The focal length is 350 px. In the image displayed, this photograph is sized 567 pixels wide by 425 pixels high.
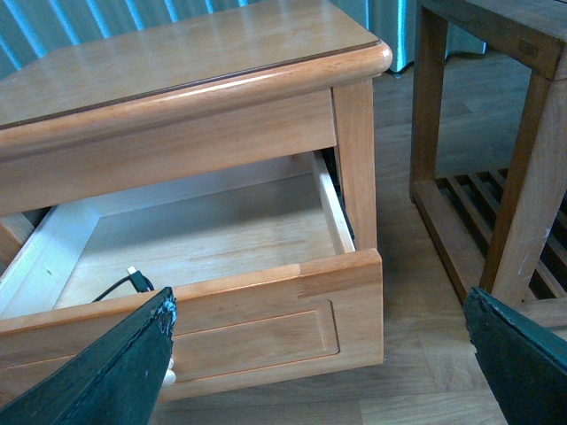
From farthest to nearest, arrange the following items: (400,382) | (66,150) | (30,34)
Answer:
(30,34) → (400,382) → (66,150)

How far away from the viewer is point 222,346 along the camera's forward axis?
0.933ft

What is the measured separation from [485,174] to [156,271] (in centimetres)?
75.5

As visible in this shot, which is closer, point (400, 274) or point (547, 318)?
point (547, 318)

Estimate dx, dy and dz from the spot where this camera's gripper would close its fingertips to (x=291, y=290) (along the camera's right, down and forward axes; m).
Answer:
(-0.003, 0.030, 0.150)

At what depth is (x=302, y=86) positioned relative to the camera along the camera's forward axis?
30.3 cm

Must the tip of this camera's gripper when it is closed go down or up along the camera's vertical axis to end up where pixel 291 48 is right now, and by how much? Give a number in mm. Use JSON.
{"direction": "up", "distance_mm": 179}

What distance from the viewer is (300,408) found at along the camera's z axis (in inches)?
22.06

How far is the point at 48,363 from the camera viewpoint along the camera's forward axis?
28.1 centimetres

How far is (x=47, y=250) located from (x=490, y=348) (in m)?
0.469

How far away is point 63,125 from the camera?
0.304 metres

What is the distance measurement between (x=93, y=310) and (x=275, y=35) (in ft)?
1.044

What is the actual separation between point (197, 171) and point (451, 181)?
0.665 m

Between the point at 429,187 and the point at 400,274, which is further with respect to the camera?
the point at 429,187

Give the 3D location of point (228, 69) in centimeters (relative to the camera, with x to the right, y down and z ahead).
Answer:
(-4.9, -13.0, 31.0)

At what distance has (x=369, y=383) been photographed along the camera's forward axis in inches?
22.39

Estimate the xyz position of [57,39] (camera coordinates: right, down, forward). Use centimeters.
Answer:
(-91.5, -71.6, 140.8)

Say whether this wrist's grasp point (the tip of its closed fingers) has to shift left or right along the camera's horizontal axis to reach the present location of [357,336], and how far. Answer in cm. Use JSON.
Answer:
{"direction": "right", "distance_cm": 5.3}

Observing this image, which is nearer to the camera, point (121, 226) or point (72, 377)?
point (72, 377)

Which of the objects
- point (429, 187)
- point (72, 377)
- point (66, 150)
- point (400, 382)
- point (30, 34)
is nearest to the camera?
point (72, 377)

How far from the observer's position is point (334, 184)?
397 mm

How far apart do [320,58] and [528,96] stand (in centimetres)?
22.4

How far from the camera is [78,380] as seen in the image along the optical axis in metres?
0.065

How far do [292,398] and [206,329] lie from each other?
0.378 metres

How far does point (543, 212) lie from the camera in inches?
16.04

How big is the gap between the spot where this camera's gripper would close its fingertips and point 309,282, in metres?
0.149

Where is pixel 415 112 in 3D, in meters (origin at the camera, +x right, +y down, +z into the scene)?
(0.272, -0.214, 0.724)
